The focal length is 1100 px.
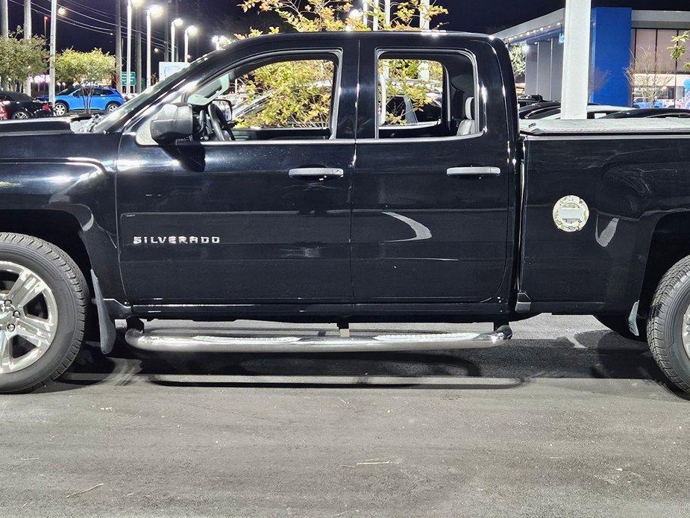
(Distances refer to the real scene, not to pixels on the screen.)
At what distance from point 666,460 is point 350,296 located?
1.91 meters

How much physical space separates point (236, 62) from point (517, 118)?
1601 millimetres

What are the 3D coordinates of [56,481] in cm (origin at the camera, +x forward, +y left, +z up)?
(492, 125, -96)

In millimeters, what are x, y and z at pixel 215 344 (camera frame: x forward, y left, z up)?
(5999, 693, -458)

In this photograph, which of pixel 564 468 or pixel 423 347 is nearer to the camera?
pixel 564 468

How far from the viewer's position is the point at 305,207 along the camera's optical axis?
600 cm

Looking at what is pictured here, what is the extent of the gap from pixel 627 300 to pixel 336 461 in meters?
2.02

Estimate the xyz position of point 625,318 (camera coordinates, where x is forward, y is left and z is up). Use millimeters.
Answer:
(7113, -1832, -389)

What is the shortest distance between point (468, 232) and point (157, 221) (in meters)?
1.70

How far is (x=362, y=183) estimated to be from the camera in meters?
5.98

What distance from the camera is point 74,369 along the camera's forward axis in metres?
6.97

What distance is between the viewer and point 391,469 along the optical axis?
5.04 metres

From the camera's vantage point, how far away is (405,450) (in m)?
5.32

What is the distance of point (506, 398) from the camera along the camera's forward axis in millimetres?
6260

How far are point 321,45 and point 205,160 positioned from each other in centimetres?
93

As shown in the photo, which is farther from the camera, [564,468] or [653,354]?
[653,354]

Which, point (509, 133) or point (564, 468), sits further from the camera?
point (509, 133)

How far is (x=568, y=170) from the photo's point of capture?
590 centimetres

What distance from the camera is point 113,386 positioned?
258 inches

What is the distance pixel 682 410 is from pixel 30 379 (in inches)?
143

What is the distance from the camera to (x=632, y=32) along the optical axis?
206ft
